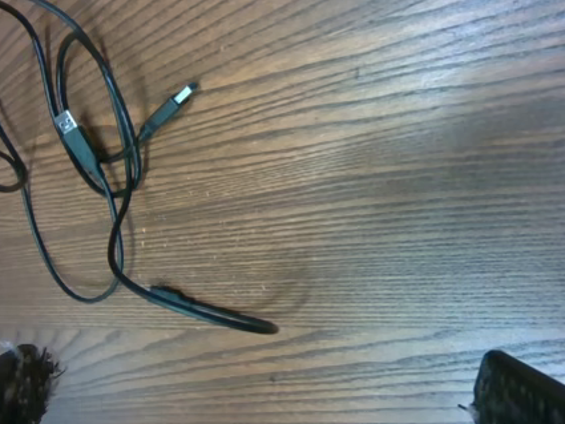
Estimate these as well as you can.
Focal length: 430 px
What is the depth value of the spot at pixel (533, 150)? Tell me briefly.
Close to 19.6 cm.
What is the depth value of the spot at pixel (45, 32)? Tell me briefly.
Close to 29.5 cm.
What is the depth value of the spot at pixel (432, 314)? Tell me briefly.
Close to 23.5 cm.
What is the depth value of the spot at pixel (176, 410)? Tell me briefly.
Close to 34.5 cm.
